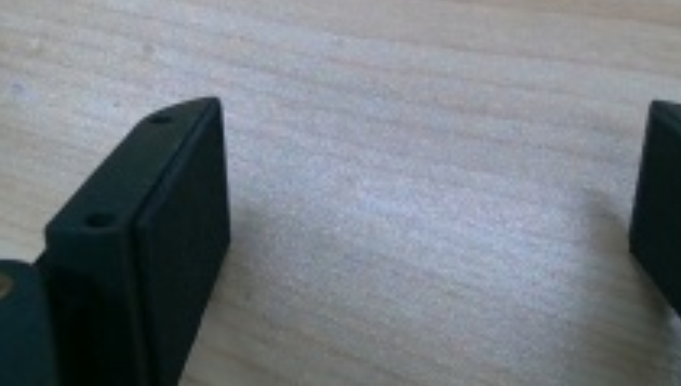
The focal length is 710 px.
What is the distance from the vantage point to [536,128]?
11.3 centimetres

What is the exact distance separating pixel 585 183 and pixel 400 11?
44 millimetres

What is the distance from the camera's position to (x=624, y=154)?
0.361ft

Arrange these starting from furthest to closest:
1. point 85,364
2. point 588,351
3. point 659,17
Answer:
point 659,17 > point 588,351 > point 85,364

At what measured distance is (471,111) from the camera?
11.4cm

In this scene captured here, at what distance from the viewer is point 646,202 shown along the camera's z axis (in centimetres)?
8.8

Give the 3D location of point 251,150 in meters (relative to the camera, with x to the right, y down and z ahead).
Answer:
(-0.014, -0.007, 0.113)

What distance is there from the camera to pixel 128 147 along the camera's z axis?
0.259 ft

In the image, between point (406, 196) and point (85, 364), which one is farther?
point (406, 196)

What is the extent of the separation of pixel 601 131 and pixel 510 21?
0.084 feet

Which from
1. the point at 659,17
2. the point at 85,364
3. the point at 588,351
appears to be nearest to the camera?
the point at 85,364

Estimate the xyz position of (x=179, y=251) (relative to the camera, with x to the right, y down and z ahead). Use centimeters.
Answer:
(-1.6, 0.6, 7.4)

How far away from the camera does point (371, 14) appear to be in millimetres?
123

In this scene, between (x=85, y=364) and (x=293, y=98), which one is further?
(x=293, y=98)

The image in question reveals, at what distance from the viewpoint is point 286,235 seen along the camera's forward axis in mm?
107

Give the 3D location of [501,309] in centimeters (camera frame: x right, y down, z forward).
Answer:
(2.3, 1.6, 10.1)

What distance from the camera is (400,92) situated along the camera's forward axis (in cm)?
11.6

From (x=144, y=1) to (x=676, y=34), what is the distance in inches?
3.74

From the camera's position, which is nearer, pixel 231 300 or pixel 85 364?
pixel 85 364

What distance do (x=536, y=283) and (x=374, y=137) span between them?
34 millimetres

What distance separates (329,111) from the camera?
0.115 meters

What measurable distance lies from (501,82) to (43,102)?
0.076 meters
